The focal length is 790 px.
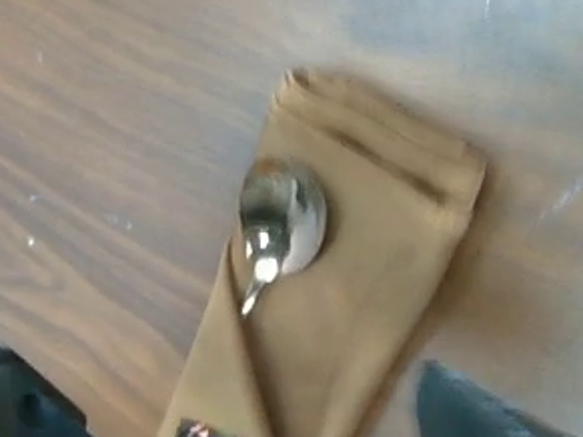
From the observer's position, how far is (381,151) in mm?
280

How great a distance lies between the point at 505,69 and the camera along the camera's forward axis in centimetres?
27.0

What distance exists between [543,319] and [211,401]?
6.02 inches

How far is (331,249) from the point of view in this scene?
0.31 meters

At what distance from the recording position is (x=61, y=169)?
0.42 metres

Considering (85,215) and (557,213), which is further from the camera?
(85,215)

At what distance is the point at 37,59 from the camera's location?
16.30 inches

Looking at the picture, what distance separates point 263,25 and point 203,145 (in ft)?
0.20

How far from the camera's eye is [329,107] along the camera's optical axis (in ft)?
0.95

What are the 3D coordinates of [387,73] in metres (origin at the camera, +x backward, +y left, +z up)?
(-0.296, -0.034, 0.052)

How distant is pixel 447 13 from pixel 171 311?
19.0 centimetres

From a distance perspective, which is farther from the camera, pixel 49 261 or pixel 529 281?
pixel 49 261

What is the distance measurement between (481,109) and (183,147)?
0.14 metres

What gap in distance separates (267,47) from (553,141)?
12.1cm

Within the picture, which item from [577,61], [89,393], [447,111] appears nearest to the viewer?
[577,61]

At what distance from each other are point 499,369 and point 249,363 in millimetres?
104

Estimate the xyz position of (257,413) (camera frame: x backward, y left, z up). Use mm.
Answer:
(-327, 15, -82)

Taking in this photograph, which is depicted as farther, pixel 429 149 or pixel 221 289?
pixel 221 289

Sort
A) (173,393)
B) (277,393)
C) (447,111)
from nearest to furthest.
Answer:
(447,111) → (277,393) → (173,393)

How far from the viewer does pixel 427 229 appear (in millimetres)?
273

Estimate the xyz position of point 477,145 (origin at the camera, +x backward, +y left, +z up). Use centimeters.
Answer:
(-28.0, -6.3, 2.4)

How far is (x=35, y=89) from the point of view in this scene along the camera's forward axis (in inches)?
16.51

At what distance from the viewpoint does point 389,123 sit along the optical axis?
0.28m
